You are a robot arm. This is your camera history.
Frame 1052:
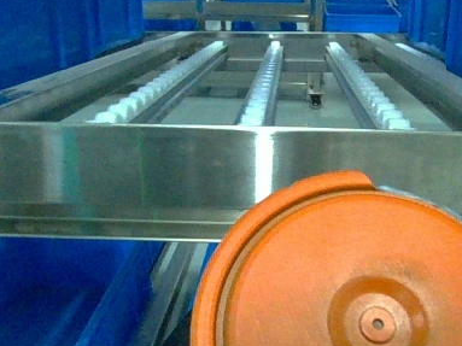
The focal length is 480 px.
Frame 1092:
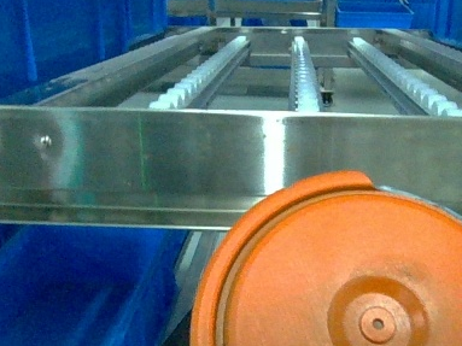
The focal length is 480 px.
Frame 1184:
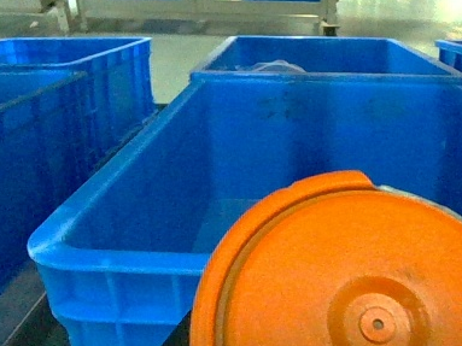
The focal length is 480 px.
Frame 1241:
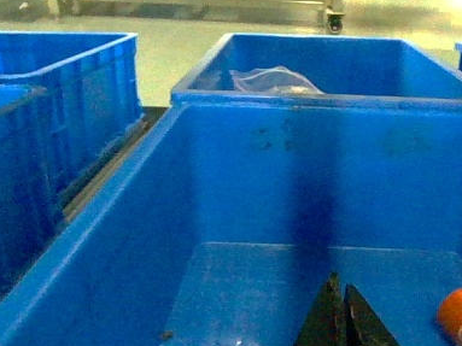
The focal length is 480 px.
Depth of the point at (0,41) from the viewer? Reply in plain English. I'd estimate 0.984 metres.
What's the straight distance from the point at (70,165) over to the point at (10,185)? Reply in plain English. Around 0.195 metres.
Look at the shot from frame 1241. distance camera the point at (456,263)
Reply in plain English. Roughly 0.485 metres from the viewpoint.
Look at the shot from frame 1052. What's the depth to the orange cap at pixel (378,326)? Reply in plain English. Its depth is about 0.062 metres.
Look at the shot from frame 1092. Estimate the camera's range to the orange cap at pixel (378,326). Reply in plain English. The camera is 0.062 metres from the orange cap at pixel (378,326).
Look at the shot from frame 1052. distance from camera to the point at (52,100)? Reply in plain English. 0.545 metres from the camera.
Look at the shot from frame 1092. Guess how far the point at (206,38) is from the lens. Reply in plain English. 1.135 metres, roughly.
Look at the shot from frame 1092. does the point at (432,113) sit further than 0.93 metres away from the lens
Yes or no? No.
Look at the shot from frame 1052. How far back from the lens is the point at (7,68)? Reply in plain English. About 0.591 metres.
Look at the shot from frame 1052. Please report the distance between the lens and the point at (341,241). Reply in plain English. Close to 0.065 metres.
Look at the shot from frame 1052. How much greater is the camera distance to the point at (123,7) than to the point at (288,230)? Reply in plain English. 1.038 metres.
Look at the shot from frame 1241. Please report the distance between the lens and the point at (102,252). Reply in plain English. 0.269 metres from the camera.
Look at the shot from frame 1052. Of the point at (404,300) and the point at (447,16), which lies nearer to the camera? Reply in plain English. I'd say the point at (404,300).
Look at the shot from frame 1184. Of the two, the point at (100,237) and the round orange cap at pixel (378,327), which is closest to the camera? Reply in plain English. Looks like the round orange cap at pixel (378,327).
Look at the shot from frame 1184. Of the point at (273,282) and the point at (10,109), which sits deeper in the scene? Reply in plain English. Looks like the point at (10,109).
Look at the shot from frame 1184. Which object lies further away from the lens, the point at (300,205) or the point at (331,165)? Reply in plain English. Probably the point at (331,165).
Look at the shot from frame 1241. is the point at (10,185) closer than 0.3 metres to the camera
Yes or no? No.
